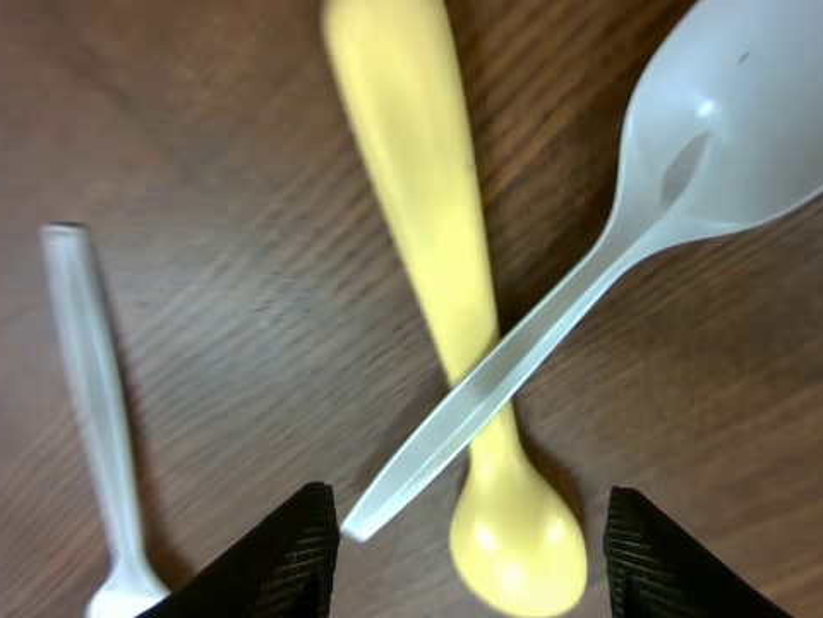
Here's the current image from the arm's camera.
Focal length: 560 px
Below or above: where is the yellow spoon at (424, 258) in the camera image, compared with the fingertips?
Above.

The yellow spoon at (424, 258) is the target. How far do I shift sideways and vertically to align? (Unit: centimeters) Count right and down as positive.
(-0.9, -3.4)

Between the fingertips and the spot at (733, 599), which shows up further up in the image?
The fingertips.

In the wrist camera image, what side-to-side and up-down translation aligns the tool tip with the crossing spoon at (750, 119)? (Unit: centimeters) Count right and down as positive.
(4.9, -6.1)

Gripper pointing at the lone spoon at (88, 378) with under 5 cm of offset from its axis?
No.

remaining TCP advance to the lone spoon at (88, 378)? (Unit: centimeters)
5.4

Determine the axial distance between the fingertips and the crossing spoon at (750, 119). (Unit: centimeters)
2.9

